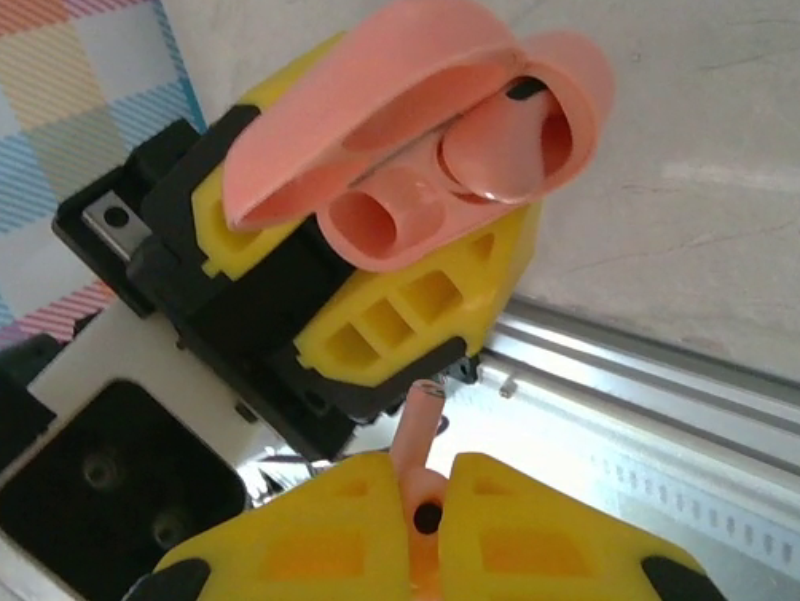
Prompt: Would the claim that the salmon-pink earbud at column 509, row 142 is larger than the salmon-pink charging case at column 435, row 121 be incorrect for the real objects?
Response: yes

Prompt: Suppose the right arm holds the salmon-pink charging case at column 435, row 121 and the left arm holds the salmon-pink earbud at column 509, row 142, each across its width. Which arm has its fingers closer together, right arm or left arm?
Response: left arm

